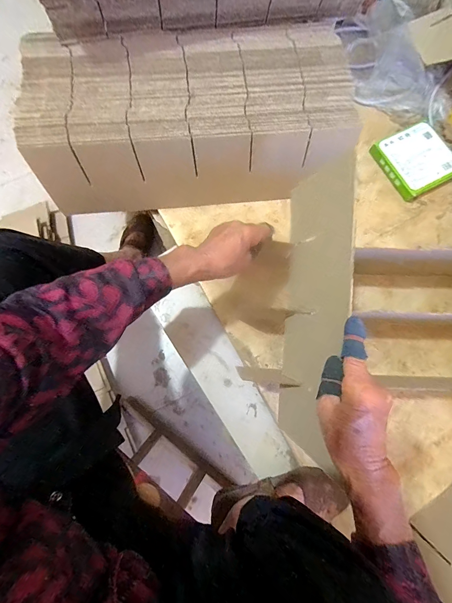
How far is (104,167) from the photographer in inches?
20.87

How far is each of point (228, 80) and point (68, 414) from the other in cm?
60.0

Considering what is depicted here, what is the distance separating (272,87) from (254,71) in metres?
0.046

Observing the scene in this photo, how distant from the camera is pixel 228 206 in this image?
625 millimetres

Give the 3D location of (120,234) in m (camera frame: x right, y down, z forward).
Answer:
(-0.320, -0.203, 0.894)

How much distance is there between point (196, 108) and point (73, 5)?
10.81 inches

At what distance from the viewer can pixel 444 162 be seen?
63.3 centimetres

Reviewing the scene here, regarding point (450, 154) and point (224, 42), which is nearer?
point (224, 42)

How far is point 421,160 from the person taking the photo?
63.1cm

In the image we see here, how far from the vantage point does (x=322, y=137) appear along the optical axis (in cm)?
50.4

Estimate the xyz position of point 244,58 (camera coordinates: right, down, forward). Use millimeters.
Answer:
(33, -436, 530)

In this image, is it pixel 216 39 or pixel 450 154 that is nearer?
pixel 216 39

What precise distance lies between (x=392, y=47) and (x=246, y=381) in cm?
79.8

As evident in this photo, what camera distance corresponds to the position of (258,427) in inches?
21.15

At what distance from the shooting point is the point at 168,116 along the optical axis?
500 mm

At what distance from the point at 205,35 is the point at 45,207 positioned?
2.083ft

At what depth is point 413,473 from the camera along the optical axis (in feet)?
1.639

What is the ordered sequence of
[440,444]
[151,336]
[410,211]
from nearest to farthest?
[440,444], [410,211], [151,336]

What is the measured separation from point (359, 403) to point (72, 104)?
0.631m

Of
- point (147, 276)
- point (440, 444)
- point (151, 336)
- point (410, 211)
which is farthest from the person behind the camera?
point (151, 336)

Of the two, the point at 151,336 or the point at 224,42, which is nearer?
the point at 224,42

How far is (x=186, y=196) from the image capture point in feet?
1.977

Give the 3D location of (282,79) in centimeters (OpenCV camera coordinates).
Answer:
(9.9, -39.0, 52.0)
